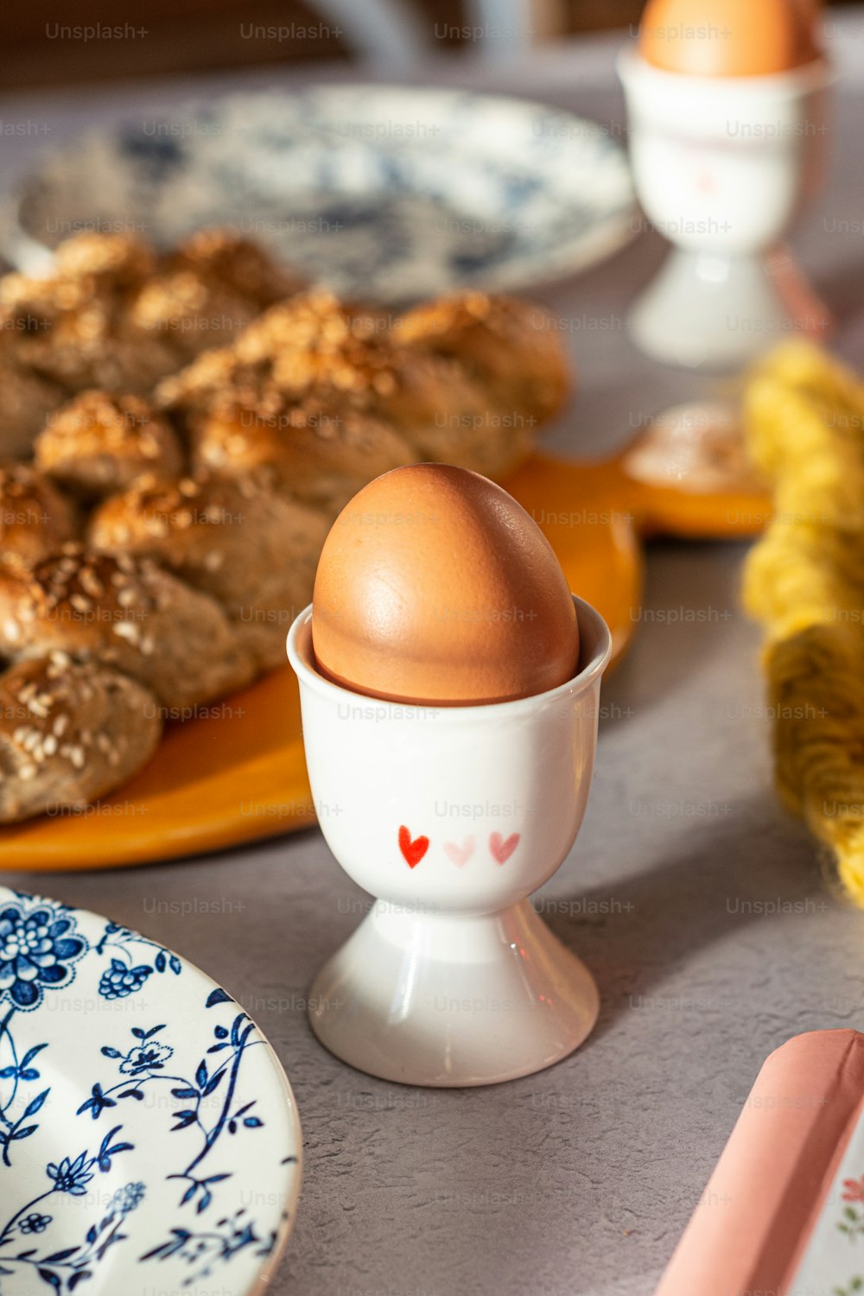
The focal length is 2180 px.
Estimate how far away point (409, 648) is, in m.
0.344
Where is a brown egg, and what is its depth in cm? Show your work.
Location: (441, 594)
Endpoints: (323, 549), (576, 643)
Size in the image = sqrt((576 - 323)**2 + (643 - 549)**2) = 270 px
True size ~ 4.3 cm
Distance = focal length * true size / size in the image = 2180 * 4.3 / 270 = 34.7 cm
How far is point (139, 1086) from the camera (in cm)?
34.2
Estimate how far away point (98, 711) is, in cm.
43.3
